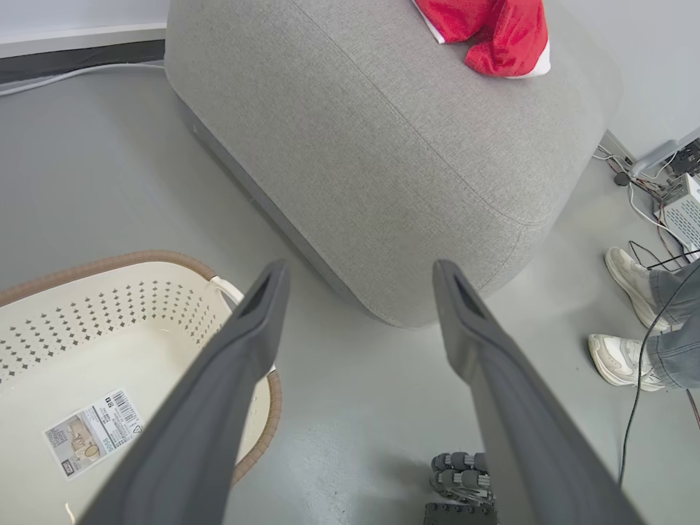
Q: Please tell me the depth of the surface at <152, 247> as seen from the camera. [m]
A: It's roughly 0.498 m from the lens.
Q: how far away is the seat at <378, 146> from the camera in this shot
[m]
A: The depth is 0.363 m.
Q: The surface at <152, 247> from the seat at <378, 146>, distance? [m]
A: That's roughly 0.347 m.
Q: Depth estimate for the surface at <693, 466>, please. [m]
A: The depth is 0.833 m.
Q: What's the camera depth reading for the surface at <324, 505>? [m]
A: About 0.441 m from the camera.
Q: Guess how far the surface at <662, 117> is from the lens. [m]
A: 1.413 m, roughly.
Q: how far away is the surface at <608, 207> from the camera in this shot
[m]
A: I'd estimate 1.334 m.
